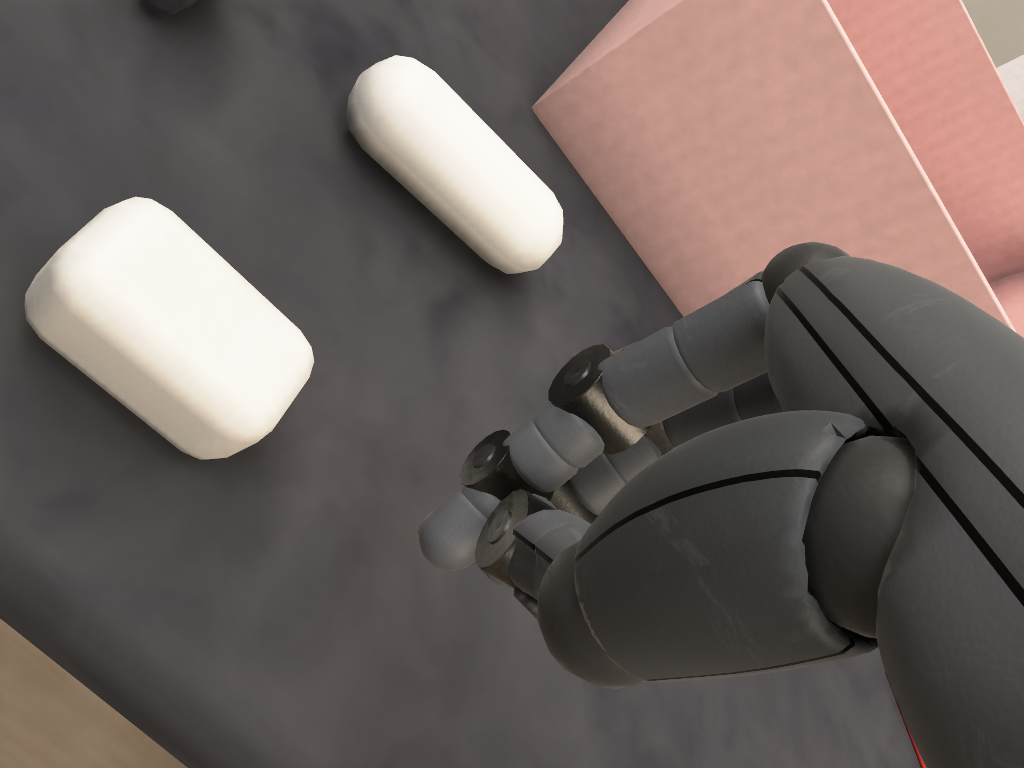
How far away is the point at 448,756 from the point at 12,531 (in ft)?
0.424

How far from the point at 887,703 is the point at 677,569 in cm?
41.4

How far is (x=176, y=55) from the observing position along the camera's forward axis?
0.815ft

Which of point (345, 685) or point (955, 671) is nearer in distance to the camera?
point (955, 671)

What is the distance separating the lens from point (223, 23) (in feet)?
0.866

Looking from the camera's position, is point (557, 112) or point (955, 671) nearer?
point (955, 671)

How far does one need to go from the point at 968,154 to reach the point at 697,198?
0.275 metres

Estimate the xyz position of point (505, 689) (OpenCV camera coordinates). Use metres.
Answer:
(-0.002, 0.094, 0.264)

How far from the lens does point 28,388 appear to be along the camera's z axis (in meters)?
0.194

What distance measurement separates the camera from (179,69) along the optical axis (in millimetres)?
248

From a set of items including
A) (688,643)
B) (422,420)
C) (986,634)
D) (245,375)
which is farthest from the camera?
(422,420)

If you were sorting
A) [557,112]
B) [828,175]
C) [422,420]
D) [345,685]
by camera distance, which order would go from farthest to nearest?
1. [557,112]
2. [828,175]
3. [422,420]
4. [345,685]

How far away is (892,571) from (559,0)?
1.296ft

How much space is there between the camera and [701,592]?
0.084 m

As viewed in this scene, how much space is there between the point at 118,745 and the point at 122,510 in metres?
0.774

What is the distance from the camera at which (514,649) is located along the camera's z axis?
272mm

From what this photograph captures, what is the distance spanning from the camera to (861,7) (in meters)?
0.506

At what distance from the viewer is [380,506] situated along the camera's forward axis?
25.2 centimetres

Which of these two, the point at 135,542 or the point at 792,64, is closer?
the point at 135,542

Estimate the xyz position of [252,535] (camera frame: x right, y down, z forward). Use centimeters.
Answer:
(-6.7, 3.9, 22.1)

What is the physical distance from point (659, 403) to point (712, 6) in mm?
233

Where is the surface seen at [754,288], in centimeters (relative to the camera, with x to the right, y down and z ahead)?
(3.4, -1.3, 12.1)

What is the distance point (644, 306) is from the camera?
385 mm
